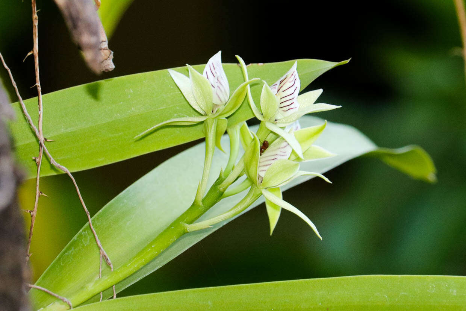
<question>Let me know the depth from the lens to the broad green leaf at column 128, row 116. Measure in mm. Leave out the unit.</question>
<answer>183</answer>
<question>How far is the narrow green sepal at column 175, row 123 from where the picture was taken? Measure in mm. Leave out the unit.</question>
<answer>183</answer>
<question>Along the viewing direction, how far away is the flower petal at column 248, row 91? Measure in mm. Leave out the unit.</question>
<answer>172</answer>
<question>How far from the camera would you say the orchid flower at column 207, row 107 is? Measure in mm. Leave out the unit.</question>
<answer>180</answer>
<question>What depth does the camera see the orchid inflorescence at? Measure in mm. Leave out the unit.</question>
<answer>168</answer>
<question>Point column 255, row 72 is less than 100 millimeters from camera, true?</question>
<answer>no</answer>
